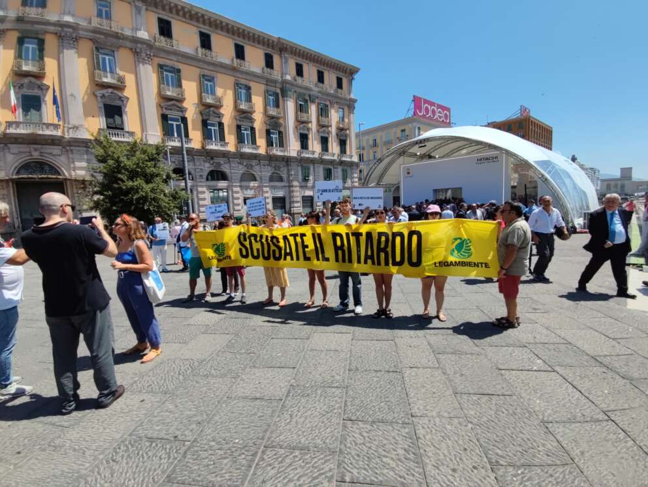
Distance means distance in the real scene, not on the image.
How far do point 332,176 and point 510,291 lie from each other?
35775mm

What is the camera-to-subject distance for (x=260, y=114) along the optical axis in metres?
32.6

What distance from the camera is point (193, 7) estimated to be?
26625 millimetres

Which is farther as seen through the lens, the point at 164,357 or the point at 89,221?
the point at 164,357

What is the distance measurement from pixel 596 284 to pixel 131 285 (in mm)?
7880

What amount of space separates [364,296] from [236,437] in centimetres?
399

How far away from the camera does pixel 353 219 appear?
199 inches

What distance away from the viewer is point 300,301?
5.86 m

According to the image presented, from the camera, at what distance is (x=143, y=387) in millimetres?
3033

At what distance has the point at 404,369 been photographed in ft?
10.4

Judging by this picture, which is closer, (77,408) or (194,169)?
(77,408)

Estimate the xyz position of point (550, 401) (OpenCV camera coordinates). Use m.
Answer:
(1.85, 1.29, 2.58)

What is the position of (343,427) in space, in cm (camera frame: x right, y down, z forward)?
(15, 137, 235)

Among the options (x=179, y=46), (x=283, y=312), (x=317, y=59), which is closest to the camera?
(x=283, y=312)

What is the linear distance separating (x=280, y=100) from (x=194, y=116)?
385 inches

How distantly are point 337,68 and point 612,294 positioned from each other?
1552 inches

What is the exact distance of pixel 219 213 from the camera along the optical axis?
37.0ft

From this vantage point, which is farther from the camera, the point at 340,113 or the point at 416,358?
the point at 340,113

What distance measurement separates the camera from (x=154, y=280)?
12.0ft

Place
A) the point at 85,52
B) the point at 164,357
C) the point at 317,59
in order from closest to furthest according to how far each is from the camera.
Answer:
the point at 164,357
the point at 85,52
the point at 317,59

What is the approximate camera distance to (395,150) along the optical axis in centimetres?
2908

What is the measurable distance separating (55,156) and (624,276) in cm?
2875

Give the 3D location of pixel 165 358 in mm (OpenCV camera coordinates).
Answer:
(-1836, 1333, 3662)
